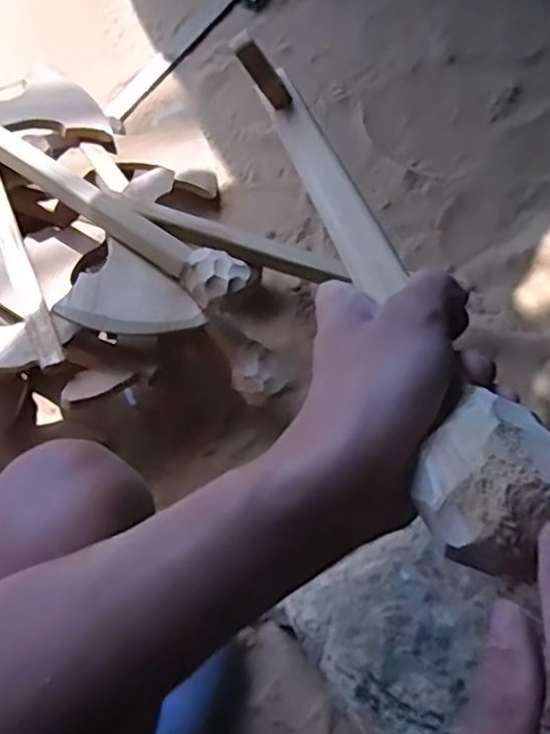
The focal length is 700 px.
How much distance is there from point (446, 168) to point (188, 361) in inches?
16.37

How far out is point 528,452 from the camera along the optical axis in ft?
0.90

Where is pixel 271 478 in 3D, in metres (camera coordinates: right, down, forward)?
(-0.003, 0.042, 0.283)

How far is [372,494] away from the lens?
0.973ft

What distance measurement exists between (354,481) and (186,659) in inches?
4.09

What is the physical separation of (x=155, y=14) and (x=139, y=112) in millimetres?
161

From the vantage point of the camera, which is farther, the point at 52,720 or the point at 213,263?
the point at 213,263

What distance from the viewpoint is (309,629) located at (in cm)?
60.8

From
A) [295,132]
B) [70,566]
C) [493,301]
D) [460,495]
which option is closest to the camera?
[460,495]

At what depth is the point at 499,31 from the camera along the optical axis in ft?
3.14

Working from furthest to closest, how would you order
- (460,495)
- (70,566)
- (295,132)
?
1. (295,132)
2. (70,566)
3. (460,495)

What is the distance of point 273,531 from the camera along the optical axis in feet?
0.94

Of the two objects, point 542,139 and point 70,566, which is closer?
point 70,566

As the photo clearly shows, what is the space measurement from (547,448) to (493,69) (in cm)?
81.7

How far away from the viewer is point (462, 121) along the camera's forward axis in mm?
928

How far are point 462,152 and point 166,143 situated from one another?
384 millimetres

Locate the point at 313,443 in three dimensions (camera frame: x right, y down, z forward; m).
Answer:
(0.013, 0.028, 0.285)

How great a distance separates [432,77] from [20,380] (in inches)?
26.15

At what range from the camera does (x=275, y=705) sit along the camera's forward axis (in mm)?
732

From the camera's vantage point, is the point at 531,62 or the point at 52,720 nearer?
the point at 52,720

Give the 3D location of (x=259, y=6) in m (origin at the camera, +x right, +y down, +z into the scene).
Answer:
(-0.020, -0.505, 0.924)

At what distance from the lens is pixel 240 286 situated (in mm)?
674

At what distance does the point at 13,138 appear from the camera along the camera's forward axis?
70.5cm
